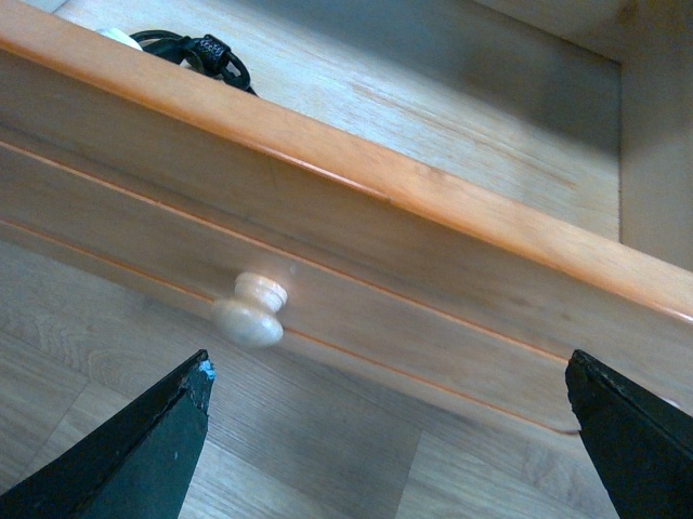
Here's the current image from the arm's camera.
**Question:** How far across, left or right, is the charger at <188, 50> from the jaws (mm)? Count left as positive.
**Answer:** 87

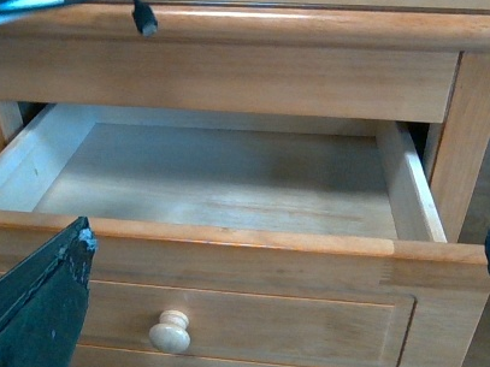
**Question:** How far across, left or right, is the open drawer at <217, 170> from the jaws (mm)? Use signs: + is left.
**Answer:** 34

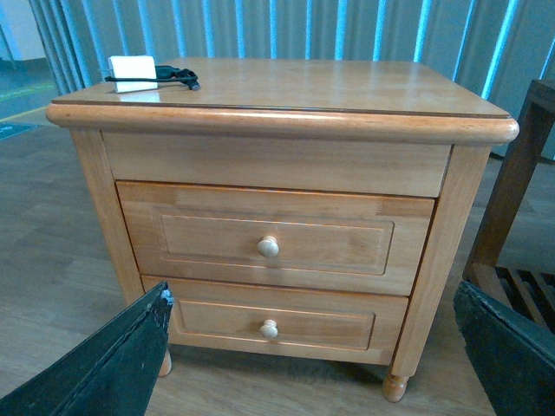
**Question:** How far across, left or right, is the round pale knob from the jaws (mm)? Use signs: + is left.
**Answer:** 21

